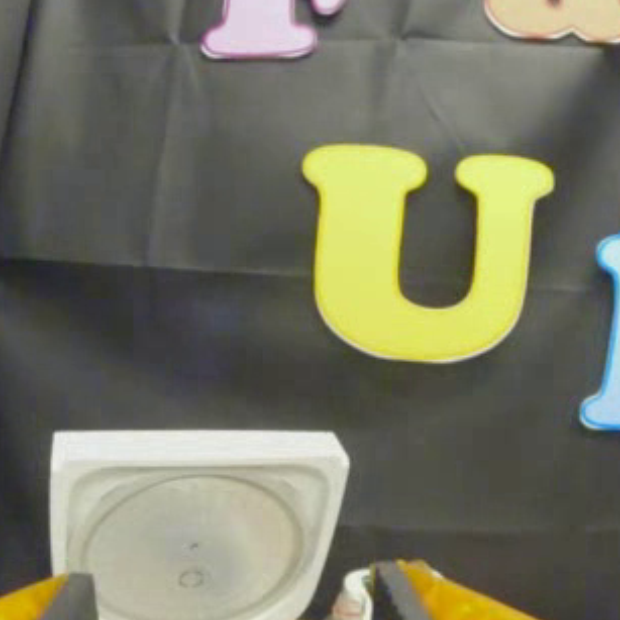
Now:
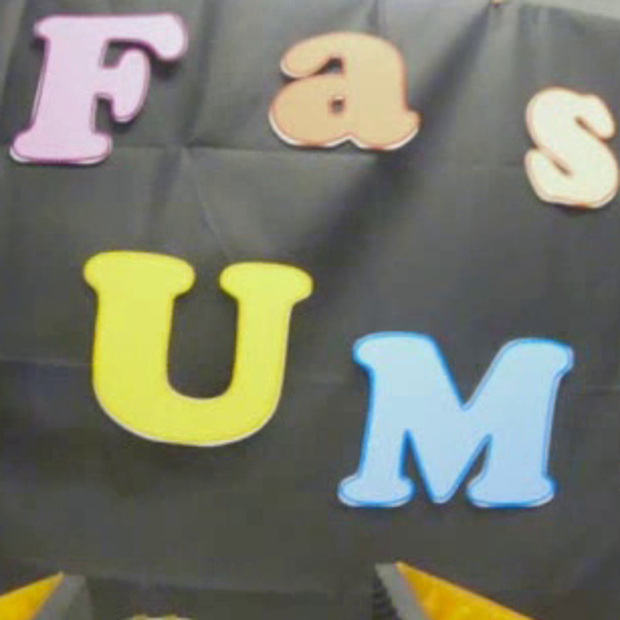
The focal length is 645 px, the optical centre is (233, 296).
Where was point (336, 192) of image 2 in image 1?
[565, 85]
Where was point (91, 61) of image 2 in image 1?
out of view
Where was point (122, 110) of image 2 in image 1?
[324, 2]
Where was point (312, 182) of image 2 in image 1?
[538, 75]
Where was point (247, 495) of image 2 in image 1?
[480, 420]
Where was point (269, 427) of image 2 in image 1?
[510, 339]
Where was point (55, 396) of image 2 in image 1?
[268, 311]
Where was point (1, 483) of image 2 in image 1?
[204, 411]
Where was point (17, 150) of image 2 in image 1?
[209, 47]
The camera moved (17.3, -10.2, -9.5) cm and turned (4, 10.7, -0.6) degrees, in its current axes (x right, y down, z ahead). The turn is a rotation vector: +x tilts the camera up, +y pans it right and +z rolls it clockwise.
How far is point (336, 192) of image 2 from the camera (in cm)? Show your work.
In image 1: (565, 85)
Lens distortion: too large to triangulate
Estimated depth ~ 105.2 cm
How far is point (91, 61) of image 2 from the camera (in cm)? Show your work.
In image 1: out of view, so can't triangulate
Estimated depth ~ 117.9 cm
